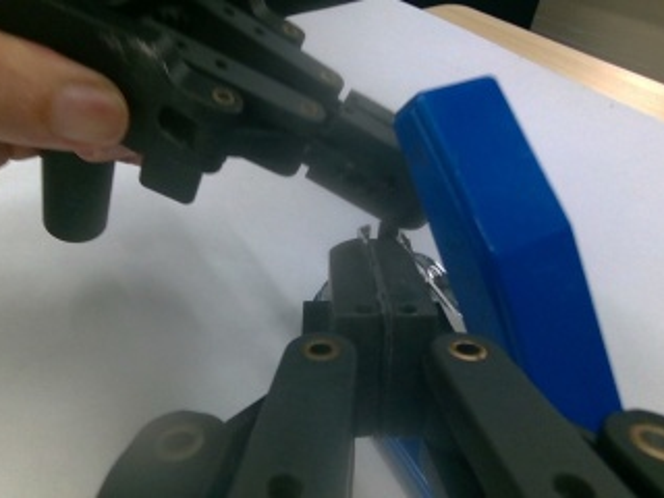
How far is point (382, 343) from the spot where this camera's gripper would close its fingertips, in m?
0.037

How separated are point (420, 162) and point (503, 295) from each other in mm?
42

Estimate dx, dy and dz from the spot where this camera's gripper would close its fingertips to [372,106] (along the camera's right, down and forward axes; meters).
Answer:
(0.005, -0.048, 0.019)

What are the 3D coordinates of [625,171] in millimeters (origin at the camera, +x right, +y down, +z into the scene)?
(165, -44, 254)

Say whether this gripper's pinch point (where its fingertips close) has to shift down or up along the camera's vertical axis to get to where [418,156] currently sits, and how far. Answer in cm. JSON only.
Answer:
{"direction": "up", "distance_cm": 2.8}

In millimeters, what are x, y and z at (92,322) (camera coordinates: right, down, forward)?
(-100, 31, 185)

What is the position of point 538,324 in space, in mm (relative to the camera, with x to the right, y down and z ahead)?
(34, 12, 75)

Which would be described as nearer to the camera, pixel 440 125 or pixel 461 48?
pixel 440 125

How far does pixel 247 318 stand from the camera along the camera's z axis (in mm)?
186

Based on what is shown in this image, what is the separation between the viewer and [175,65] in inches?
3.99

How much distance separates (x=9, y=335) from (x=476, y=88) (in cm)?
19.6

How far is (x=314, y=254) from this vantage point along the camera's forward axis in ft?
0.696

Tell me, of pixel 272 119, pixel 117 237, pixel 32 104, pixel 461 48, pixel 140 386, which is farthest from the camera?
pixel 461 48

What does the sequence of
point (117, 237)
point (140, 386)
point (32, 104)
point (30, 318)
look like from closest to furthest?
point (32, 104) < point (140, 386) < point (30, 318) < point (117, 237)

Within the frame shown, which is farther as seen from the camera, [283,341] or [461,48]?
[461,48]

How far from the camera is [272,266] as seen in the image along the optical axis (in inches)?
8.13

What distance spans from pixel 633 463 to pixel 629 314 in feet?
0.531

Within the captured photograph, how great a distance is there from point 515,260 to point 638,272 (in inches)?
5.97

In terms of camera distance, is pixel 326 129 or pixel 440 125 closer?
pixel 440 125

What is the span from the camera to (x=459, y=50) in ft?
1.234

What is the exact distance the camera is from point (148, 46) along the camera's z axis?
0.323ft

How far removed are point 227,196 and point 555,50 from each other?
35.6 cm

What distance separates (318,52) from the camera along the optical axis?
1.255ft

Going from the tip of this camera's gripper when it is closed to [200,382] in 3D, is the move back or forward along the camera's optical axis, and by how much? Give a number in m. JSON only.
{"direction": "forward", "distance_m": 0.053}

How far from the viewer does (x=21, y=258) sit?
0.213m

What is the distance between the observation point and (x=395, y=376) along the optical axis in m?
0.077
